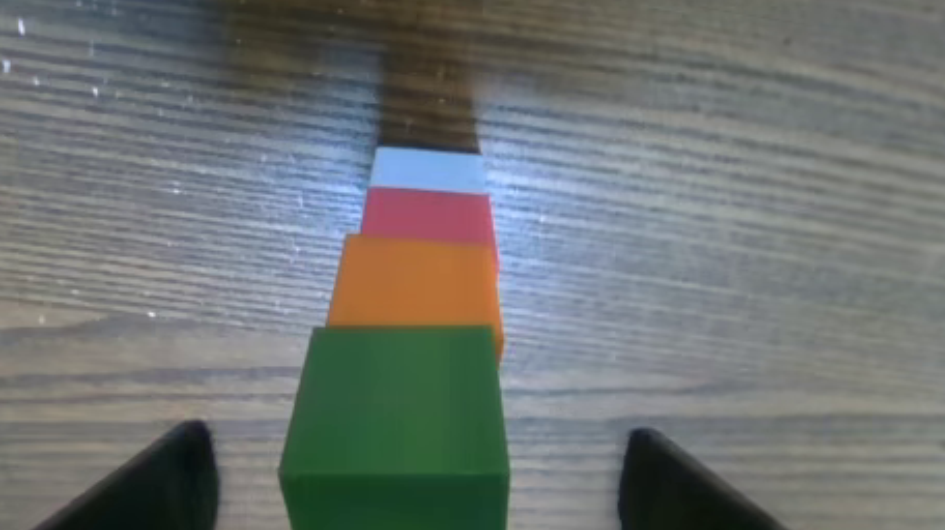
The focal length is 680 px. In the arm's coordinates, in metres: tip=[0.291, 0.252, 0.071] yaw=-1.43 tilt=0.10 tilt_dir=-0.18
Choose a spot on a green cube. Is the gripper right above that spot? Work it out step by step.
Green cube: pixel (396, 460)
Going straight down, the gripper lands at: (420, 453)
Offset right in the image ≈ -0.002 m
Offset up in the image ≈ 0.015 m
Image right, in the arm's axes = (cos(yaw), sin(yaw)) = (cos(-1.43), sin(-1.43)) = (0.140, -0.990)
Image up, in the arm's axes = (-sin(yaw), cos(yaw)) = (0.990, 0.140)
Move = offset right × image right + offset up × image up = -0.002 × (0.140, -0.990) + 0.015 × (0.990, 0.140) = (0.015, 0.004) m
New position = tip + move = (0.291, 0.252) + (0.015, 0.004) = (0.306, 0.256) m
Distance to move = √(0.015² + 0.004²) = 0.016 m
Lined up (within 0.02 m)? 0.016 < 0.02, so yes
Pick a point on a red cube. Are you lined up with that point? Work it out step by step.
Red cube: pixel (425, 218)
Going straight down, the gripper lands at: (420, 453)
Offset right in the image ≈ 0.000 m
Offset up in the image ≈ 0.015 m
Image right, in the arm's axes = (cos(yaw), sin(yaw)) = (cos(-1.43), sin(-1.43)) = (0.140, -0.990)
Image up, in the arm's axes = (-sin(yaw), cos(yaw)) = (0.990, 0.140)
Move = offset right × image right + offset up × image up = 0.000 × (0.140, -0.990) + 0.015 × (0.990, 0.140) = (0.015, 0.002) m
New position = tip + move = (0.291, 0.252) + (0.015, 0.002) = (0.306, 0.254) m
Distance to move = √(0.015² + 0.002²) = 0.015 m
Lined up (within 0.02 m)? 0.015 < 0.02, so yes
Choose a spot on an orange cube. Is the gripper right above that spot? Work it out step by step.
Orange cube: pixel (417, 284)
Going straight down, the gripper lands at: (420, 453)
Offset right in the image ≈ -0.001 m
Offset up in the image ≈ 0.016 m
Image right, in the arm's axes = (cos(yaw), sin(yaw)) = (cos(-1.43), sin(-1.43)) = (0.140, -0.990)
Image up, in the arm's axes = (-sin(yaw), cos(yaw)) = (0.990, 0.140)
Move = offset right × image right + offset up × image up = -0.001 × (0.140, -0.990) + 0.016 × (0.990, 0.140) = (0.016, 0.003) m
New position = tip + move = (0.291, 0.252) + (0.016, 0.003) = (0.307, 0.255) m
Distance to move = √(0.016² + 0.003²) = 0.016 m
Lined up (within 0.02 m)? 0.016 < 0.02, so yes
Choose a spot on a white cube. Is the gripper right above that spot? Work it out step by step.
White cube: pixel (430, 170)
Going straight down, the gripper lands at: (420, 453)
Offset right in the image ≈ 0.000 m
Offset up in the image ≈ 0.014 m
Image right, in the arm's axes = (cos(yaw), sin(yaw)) = (cos(-1.43), sin(-1.43)) = (0.140, -0.990)
Image up, in the arm's axes = (-sin(yaw), cos(yaw)) = (0.990, 0.140)
Move = offset right × image right + offset up × image up = 0.000 × (0.140, -0.990) + 0.014 × (0.990, 0.140) = (0.014, 0.002) m
New position = tip + move = (0.291, 0.252) + (0.014, 0.002) = (0.305, 0.254) m
Distance to move = √(0.014² + 0.002²) = 0.014 m
Lined up (within 0.02 m)? 0.014 < 0.02, so yes
